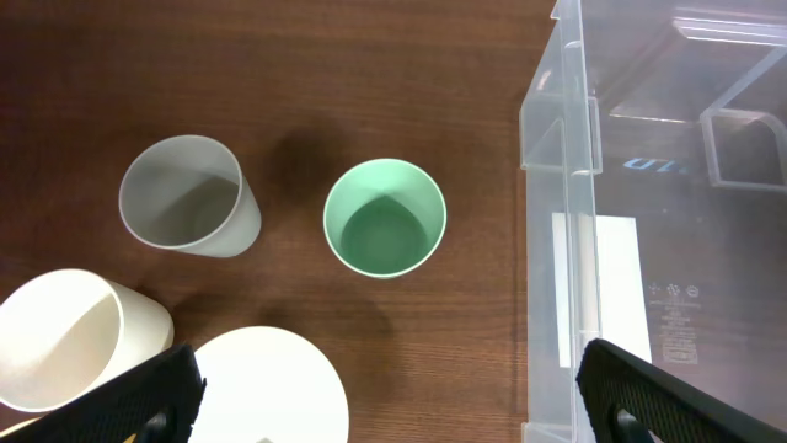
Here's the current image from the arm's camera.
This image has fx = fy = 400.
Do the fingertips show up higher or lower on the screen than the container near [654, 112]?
Lower
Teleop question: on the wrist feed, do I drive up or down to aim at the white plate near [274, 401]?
Down
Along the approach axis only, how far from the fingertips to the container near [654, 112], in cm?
30.2 cm
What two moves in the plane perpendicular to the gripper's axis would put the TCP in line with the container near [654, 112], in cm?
Right: 24.0 cm; up: 0.3 cm
